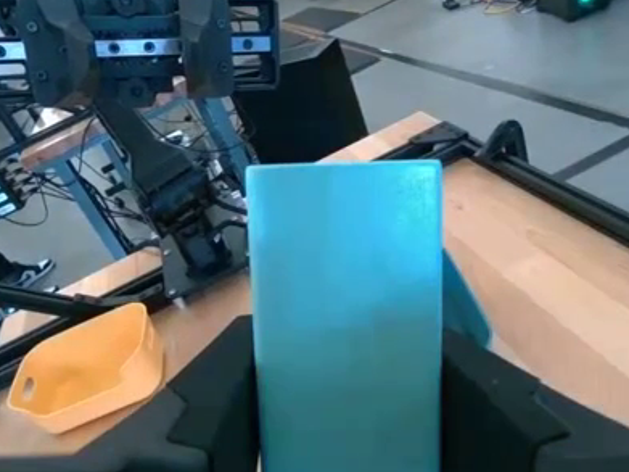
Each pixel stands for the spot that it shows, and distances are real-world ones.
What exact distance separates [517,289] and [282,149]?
2.29 metres

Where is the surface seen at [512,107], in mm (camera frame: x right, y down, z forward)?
(970, -632, 2615)

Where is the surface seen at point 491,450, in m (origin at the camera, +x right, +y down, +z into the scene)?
(0.024, 0.029, 0.071)

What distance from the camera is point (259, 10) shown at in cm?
34.5

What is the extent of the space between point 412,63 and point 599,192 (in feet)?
6.82

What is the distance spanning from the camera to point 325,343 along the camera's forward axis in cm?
8.4

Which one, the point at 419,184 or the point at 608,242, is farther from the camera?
the point at 608,242

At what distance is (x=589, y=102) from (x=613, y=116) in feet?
0.65

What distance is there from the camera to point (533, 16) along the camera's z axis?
354.6 cm

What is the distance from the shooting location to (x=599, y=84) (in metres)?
2.52

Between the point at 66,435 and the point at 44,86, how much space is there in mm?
386

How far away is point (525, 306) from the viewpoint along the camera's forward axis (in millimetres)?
462

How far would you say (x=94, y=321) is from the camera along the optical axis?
22.41 inches

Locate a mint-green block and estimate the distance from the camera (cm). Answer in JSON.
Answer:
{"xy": [346, 345], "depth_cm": 8.4}

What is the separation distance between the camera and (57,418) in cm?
50.7

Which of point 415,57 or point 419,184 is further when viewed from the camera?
point 415,57

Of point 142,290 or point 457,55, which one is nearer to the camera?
point 142,290

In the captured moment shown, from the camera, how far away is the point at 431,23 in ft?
13.83
